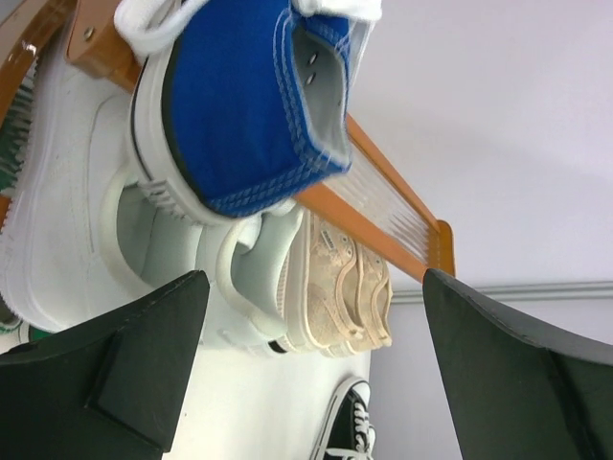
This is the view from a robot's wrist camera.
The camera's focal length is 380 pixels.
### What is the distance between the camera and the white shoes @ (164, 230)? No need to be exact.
The z-distance from the camera to the white shoes @ (164, 230) is 234 millimeters.

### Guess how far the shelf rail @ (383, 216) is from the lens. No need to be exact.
The distance between the lens and the shelf rail @ (383, 216) is 371 millimeters.

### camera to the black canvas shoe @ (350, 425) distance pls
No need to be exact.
The camera sees the black canvas shoe @ (350, 425) at a depth of 733 millimeters.

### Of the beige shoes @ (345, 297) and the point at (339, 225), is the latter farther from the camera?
Nope

